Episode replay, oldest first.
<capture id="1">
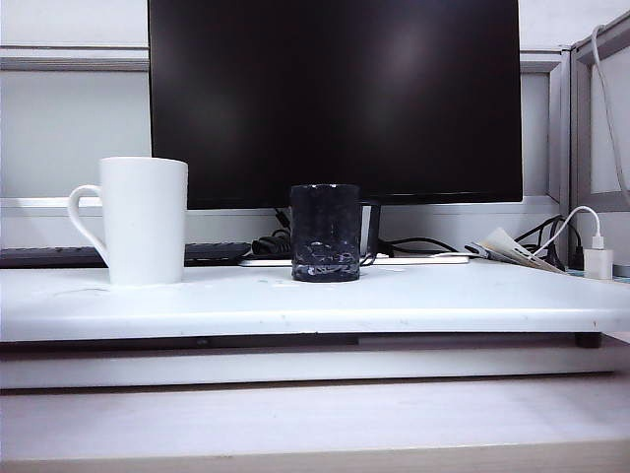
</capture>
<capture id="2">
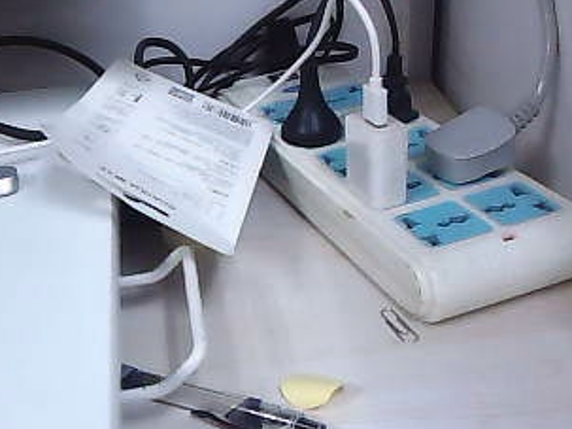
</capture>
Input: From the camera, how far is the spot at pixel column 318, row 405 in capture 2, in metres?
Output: 0.363m
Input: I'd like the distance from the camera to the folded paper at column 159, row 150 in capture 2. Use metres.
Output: 0.445m
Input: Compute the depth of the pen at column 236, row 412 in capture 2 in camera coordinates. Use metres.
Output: 0.357m
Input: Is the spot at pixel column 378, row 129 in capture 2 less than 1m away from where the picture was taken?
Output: yep
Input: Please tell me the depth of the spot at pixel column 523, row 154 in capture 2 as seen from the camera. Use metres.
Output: 0.517m
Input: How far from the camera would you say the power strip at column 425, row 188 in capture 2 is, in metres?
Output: 0.462m
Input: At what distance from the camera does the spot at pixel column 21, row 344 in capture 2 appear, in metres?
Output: 0.309m
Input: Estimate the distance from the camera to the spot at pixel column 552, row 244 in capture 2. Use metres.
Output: 0.424m
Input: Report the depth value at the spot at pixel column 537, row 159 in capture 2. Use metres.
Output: 0.504m
